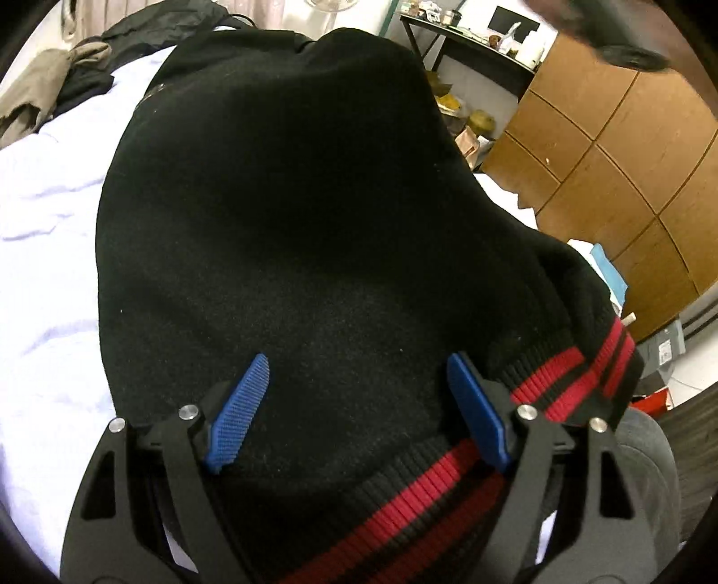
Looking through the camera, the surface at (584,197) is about eighty-four centimetres away.
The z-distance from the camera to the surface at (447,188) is fourteen centimetres.
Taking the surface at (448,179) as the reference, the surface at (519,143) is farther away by eighty-six centimetres.
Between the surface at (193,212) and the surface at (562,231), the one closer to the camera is the surface at (193,212).
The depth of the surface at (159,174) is thirteen centimetres.
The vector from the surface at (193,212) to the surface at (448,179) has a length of fourteen centimetres.
